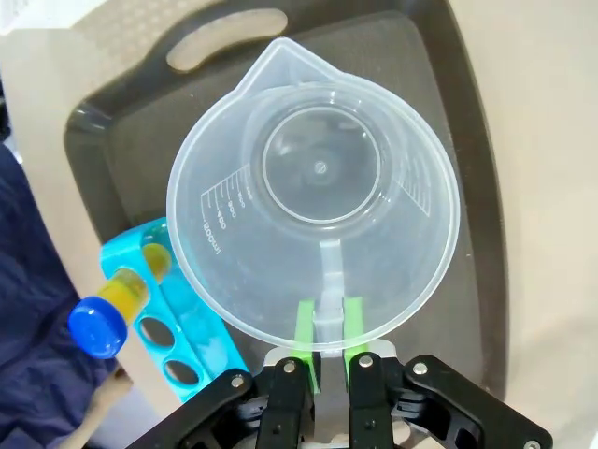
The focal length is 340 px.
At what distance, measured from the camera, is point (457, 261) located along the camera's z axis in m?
0.245

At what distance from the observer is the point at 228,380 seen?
0.097 metres

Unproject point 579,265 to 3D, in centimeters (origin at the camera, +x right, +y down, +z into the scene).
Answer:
(26.5, 3.4, 24.4)

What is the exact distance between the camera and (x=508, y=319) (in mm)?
231

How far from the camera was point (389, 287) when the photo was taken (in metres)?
0.132

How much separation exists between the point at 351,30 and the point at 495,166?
13.0cm

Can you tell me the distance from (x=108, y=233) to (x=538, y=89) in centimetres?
34.8

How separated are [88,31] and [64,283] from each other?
0.883 ft

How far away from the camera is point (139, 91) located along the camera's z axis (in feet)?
0.690

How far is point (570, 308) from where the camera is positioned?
259 mm

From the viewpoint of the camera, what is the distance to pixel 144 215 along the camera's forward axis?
0.811ft

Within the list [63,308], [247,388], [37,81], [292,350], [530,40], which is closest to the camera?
[247,388]

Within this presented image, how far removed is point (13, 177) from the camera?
0.883 feet

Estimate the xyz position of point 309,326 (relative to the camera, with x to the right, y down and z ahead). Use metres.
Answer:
(0.003, 0.036, 0.122)

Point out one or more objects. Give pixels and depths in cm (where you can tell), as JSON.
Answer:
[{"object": "blue rack", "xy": [201, 327], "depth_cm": 23.9}, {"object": "beaker", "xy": [318, 187]}, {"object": "dark matte tray", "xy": [472, 291], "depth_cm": 25.3}]

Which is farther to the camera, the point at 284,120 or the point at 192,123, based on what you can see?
the point at 192,123

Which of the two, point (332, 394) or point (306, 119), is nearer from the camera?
point (306, 119)

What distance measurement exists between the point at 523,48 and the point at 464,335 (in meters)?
0.244
